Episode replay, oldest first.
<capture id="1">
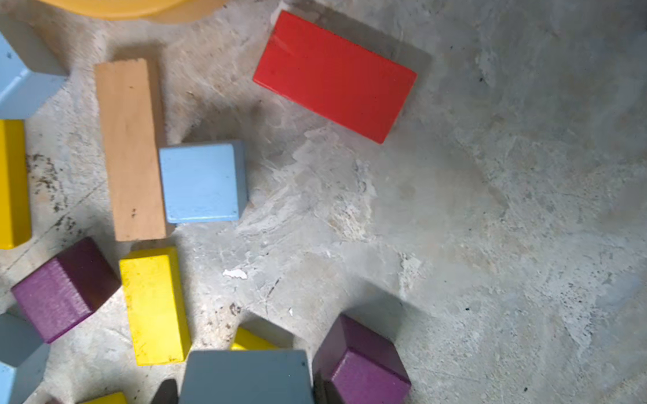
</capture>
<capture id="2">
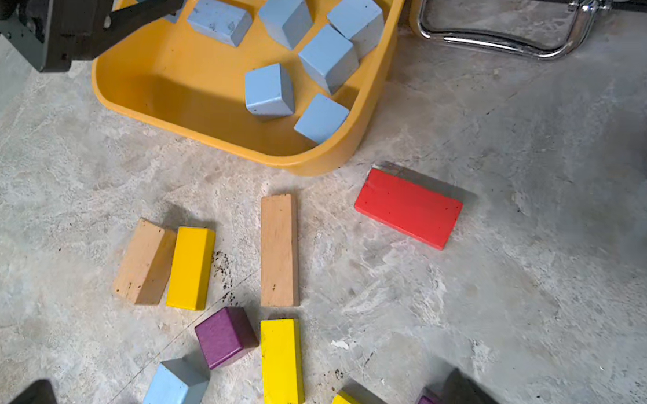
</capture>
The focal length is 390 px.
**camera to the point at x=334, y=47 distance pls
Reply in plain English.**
Roughly 28.6 centimeters.

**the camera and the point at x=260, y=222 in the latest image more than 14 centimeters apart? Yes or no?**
yes

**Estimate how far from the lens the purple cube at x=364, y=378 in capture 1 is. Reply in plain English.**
Looks like 16.9 centimeters.

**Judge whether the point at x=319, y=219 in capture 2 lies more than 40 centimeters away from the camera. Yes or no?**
no

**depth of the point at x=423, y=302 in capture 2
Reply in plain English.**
Its depth is about 27.1 centimeters.

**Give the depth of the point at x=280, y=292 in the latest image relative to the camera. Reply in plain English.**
The camera is 27.5 centimeters from the point at x=280, y=292 in the latest image.

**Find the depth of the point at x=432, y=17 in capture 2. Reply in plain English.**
That's 31.2 centimeters.

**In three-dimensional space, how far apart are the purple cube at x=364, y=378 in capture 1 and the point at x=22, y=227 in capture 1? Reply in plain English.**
That's roughly 16.9 centimeters.

